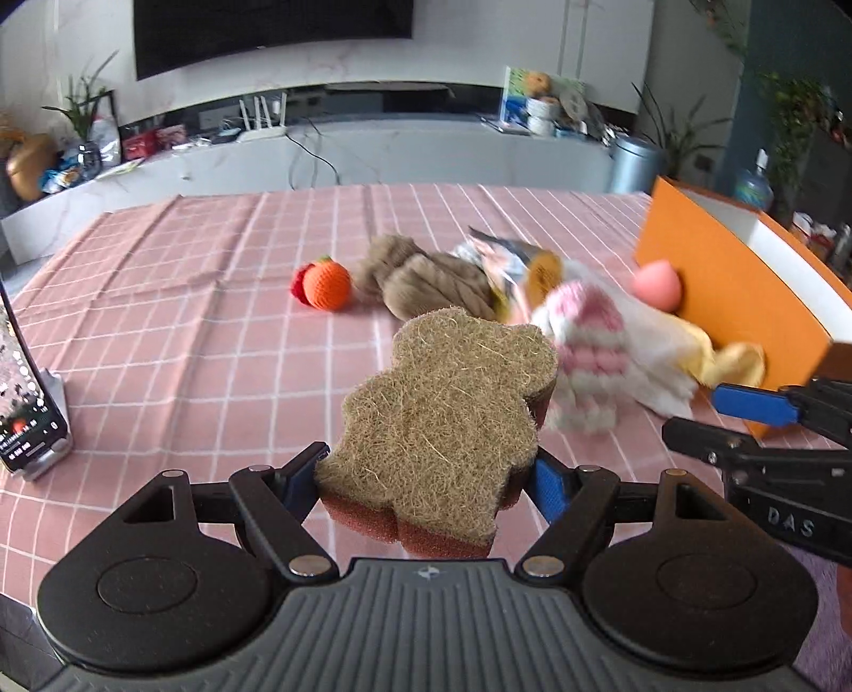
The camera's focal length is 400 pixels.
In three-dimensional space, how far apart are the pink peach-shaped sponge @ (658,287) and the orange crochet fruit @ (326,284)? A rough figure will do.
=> 324 mm
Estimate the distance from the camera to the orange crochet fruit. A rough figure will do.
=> 326 mm
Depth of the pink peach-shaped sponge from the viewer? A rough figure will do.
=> 357 mm
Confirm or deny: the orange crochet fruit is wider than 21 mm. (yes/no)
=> yes
